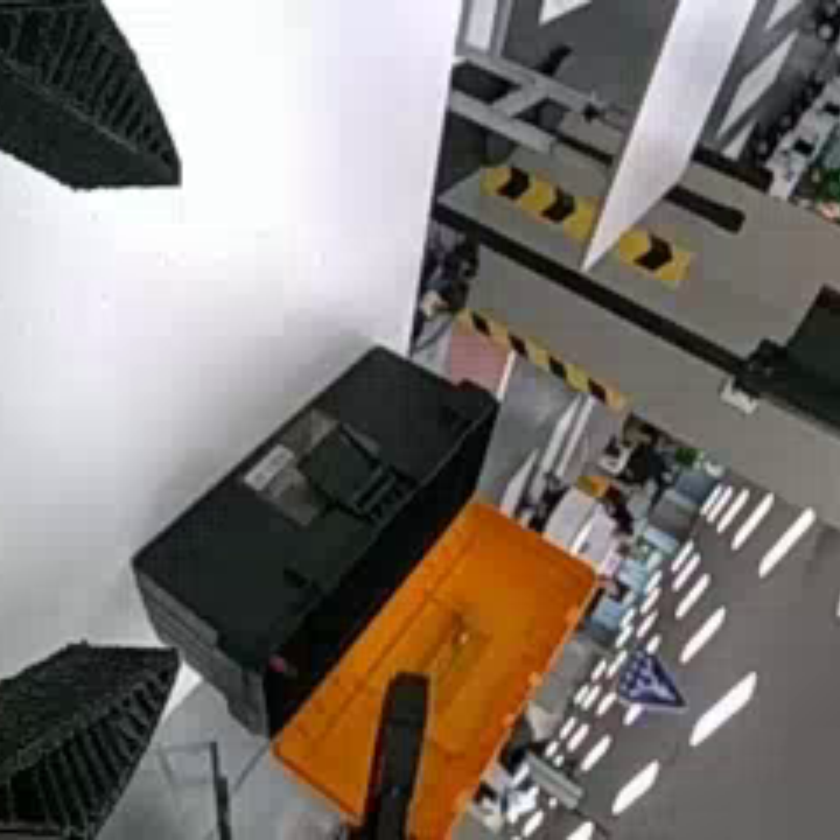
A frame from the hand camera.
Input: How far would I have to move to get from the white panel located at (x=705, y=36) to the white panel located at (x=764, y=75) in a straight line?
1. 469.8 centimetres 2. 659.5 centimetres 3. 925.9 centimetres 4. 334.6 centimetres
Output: 2
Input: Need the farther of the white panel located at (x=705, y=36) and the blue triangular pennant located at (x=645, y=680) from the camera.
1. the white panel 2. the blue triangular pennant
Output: 2
